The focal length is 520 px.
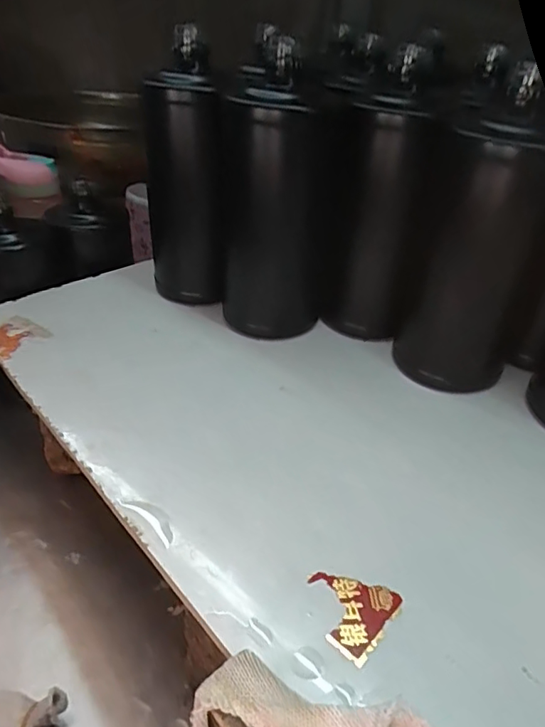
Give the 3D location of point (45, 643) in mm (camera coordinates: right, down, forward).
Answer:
(-144, 178, 333)

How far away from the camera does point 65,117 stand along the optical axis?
1.007 m

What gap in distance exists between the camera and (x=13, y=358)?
378mm

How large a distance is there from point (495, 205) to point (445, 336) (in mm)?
97

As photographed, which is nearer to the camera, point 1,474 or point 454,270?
point 454,270

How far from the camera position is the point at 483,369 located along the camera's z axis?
370 millimetres

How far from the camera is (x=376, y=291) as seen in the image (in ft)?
1.354

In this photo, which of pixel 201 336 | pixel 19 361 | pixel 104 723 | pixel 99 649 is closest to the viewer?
pixel 104 723

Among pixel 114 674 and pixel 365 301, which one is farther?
pixel 365 301

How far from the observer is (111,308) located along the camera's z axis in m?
0.431

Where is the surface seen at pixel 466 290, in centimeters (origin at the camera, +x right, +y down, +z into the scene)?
(13.0, -4.9, 35.0)

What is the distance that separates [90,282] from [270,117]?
0.749ft

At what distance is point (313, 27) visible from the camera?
72.7 centimetres

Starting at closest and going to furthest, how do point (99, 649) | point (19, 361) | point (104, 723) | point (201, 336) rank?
1. point (104, 723)
2. point (99, 649)
3. point (19, 361)
4. point (201, 336)

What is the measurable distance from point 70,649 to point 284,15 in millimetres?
765

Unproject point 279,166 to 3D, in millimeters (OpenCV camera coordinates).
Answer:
(5, -139, 369)

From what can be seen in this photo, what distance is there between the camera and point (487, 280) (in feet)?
1.109

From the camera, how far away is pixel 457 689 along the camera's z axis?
0.216 m

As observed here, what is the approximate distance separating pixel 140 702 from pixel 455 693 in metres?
0.190

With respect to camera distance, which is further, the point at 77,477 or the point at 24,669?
the point at 77,477

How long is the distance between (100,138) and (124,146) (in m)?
0.032

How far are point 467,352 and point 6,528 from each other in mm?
367

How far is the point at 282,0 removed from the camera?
26.88 inches
